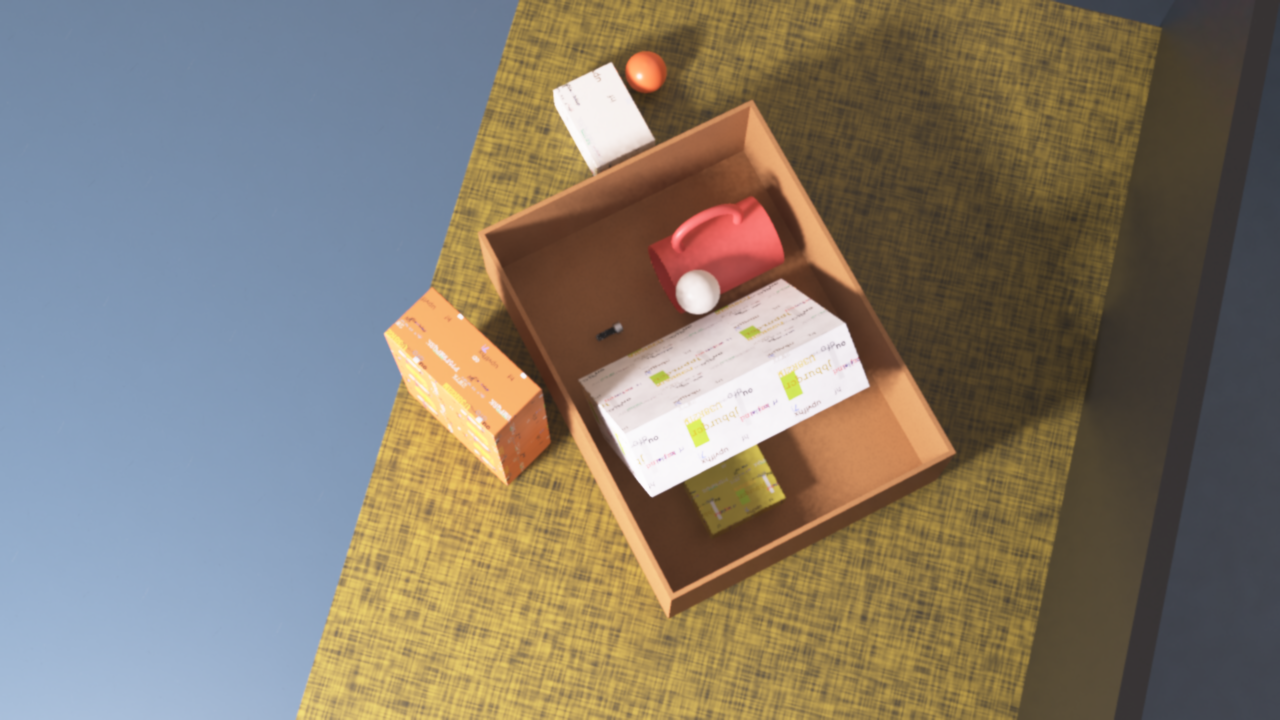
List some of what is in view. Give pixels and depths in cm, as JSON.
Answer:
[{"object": "box", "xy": [734, 491], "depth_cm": 188.0}]

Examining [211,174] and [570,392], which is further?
[211,174]

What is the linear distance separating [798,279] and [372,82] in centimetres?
111.6

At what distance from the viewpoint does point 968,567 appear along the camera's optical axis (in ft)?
6.208

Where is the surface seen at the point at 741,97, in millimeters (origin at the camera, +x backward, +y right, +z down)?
(-2026, 106, -275)

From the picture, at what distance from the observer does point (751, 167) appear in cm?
200.1

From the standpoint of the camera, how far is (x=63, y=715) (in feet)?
8.600

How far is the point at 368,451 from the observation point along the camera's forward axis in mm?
2723

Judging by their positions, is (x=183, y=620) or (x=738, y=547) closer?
(x=738, y=547)

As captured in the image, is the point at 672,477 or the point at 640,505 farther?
the point at 640,505

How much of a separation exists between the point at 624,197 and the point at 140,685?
1126 mm

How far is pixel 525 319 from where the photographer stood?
1833 millimetres

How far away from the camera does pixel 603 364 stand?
194.3 cm

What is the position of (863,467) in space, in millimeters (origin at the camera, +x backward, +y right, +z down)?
(-1916, 222, 107)

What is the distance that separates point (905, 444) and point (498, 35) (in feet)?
4.023

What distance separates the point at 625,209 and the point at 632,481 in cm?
28.6

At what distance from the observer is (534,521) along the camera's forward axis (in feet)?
6.241

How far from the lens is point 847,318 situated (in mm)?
1927
